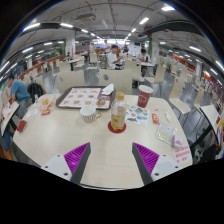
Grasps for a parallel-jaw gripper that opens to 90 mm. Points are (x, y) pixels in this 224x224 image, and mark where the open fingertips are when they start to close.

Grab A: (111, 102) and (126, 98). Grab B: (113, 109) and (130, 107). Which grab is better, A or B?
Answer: A

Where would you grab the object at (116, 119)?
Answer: [[111, 101], [127, 100]]

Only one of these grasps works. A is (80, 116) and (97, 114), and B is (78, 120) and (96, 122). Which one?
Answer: A

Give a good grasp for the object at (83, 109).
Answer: [[80, 117], [97, 113]]

